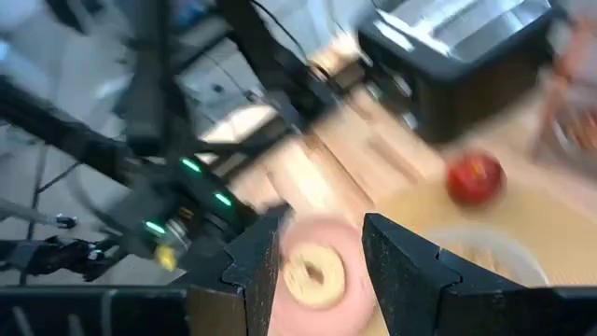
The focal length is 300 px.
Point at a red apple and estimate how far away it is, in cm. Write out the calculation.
Position in the image: (476, 181)
Edges: (475, 152), (475, 204)
Apparent span = 204 - 152 = 52 px
Actual span ≈ 7.3 cm
Distance = focal length * actual span / apparent span = 300 * 7.3 / 52 = 42.1 cm
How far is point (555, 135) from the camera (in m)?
0.39
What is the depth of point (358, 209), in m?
0.54
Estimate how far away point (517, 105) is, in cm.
51.4
